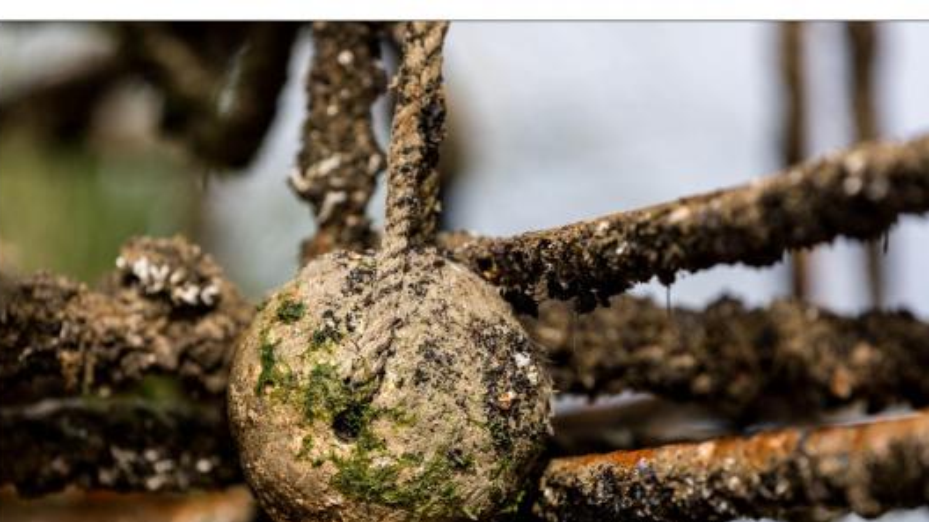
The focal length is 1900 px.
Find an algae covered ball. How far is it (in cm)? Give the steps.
Position in the image: (387, 410)
Edges: (268, 301), (500, 512)
Size in pixels = √((500 - 268)² + (512 - 301)²) = 314 px
Actual size ≈ 10.0 cm
Distance from the camera = focal length · actual size / size in pixels = 1900 · 10.0 / 314 = 60.5 cm
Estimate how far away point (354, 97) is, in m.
0.742
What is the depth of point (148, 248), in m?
0.721
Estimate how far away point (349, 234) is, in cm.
74.3
